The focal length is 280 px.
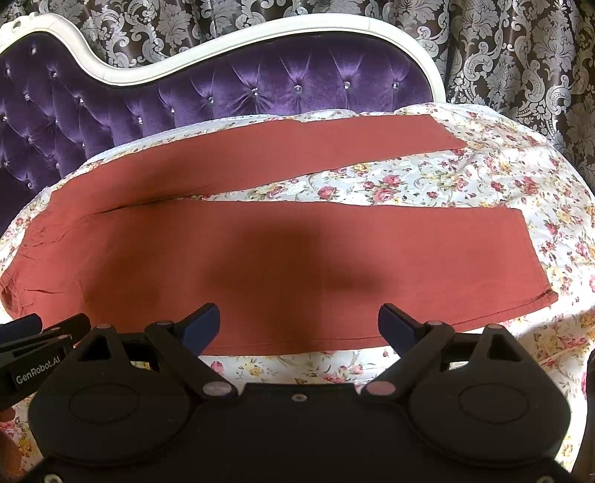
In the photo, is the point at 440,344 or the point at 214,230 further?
the point at 214,230

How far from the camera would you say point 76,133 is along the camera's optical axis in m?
0.497

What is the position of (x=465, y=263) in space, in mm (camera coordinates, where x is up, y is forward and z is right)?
(-20, 249, 168)

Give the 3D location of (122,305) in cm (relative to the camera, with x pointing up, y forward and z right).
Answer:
(-6.9, 26.2, -20.1)

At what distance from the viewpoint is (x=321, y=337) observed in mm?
222

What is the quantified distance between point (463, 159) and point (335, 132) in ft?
0.704

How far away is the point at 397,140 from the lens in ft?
1.338

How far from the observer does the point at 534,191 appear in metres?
0.308

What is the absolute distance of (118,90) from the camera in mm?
483

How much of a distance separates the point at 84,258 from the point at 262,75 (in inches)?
17.69

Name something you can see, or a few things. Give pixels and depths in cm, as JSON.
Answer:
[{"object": "cuff", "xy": [531, 256], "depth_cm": 23.8}, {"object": "patterned curtain", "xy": [501, 55], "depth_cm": 40.3}, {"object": "sheet", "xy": [483, 178], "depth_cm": 33.4}]

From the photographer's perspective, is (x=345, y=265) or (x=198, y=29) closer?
(x=345, y=265)

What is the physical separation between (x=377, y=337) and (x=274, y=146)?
0.321m

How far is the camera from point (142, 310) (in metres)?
0.257

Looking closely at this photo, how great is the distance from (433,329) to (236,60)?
56.6 centimetres

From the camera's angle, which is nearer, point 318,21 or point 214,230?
point 214,230

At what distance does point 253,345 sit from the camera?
9.13 inches

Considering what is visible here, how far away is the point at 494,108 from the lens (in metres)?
0.519
